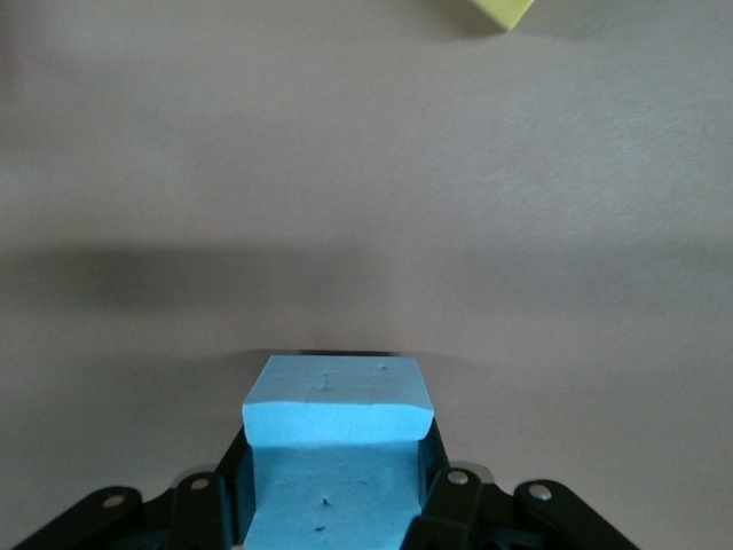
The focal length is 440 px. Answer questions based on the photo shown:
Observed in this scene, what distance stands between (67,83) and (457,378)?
0.22 meters

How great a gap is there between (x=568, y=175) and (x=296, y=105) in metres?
0.12

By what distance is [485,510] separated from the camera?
0.11 m

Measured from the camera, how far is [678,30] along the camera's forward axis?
185 millimetres

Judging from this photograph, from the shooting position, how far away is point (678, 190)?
0.19m

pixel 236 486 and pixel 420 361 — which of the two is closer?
pixel 236 486

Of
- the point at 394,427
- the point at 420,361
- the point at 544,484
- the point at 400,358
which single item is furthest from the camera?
the point at 420,361

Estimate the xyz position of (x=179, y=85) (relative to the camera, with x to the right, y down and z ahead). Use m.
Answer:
(-0.083, -0.084, 0.192)

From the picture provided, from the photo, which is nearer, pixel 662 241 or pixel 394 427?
pixel 394 427

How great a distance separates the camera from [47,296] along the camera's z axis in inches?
8.09

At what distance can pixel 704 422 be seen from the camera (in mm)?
208

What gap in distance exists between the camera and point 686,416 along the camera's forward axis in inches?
8.19

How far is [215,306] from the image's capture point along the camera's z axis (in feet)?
0.67

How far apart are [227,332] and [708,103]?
0.770 feet

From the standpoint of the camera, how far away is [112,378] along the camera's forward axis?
209mm

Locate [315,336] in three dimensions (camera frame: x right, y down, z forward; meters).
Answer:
(-0.025, 0.027, 0.204)

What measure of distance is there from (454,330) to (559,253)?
5.9 cm
